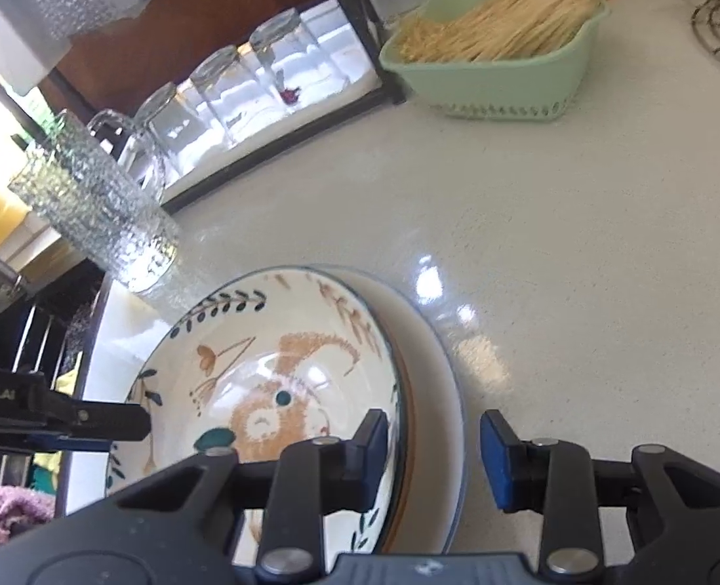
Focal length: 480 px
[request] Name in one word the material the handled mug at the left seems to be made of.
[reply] Glass
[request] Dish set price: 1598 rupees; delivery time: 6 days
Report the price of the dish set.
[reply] 1598 rupees
[request] From where the camera is, is the spot at pixel [48, 257] the more distant one compared to the spot at pixel [360, 94]?
[reply] yes
[request] What distance separates the green basket at [503, 70] from the camera? Measure in cm. Use a full sentence.
[reply] The z-distance from the camera to the green basket at [503, 70] is 23.6 cm.
[request] Does the wider pale plate at [447, 424] sit beyond the 10 cm mark from the camera?
[reply] yes
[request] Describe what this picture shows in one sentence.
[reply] A gripper reaches over a pale countertop holding a stack of dishes topped by a patterned one, with clear glasses and a green basket of thin straw-coloured sticks behind.
[request] Are the camera and the bare worktop at [654, 267] less than 9 cm apart?
[reply] no
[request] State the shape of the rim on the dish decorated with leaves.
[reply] Round
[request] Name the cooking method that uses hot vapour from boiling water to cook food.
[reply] Steaming
